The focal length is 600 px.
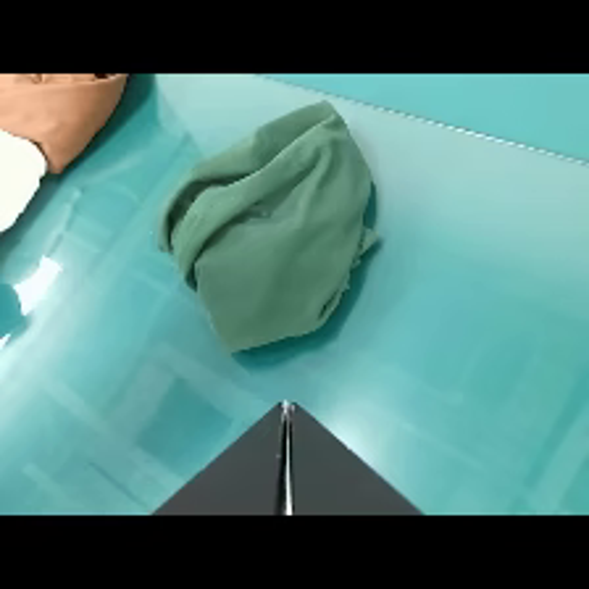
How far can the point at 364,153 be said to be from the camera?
1.987 feet

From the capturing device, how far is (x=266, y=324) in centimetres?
52.0

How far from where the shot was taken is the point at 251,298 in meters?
0.516

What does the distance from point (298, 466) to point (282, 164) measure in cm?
44.0

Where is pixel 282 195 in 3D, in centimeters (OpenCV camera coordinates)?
(2.4, -11.7, 53.6)

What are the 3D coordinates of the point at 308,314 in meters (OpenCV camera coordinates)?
(0.046, -0.011, 0.521)

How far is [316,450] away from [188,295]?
0.490 metres

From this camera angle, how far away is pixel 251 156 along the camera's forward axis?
0.568 metres

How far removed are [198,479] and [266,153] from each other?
491mm

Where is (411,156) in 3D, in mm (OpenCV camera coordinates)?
(151, -166, 585)

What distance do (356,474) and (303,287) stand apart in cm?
40.3

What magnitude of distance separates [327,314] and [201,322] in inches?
5.41

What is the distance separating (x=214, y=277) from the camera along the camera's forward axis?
1.709 feet

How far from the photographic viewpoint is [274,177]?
0.533 metres

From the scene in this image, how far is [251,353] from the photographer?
0.559 m

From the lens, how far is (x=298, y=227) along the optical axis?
514 mm

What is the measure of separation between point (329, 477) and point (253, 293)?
0.401m

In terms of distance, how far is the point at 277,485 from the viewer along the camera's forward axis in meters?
0.135

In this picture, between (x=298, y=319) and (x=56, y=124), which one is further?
(x=56, y=124)
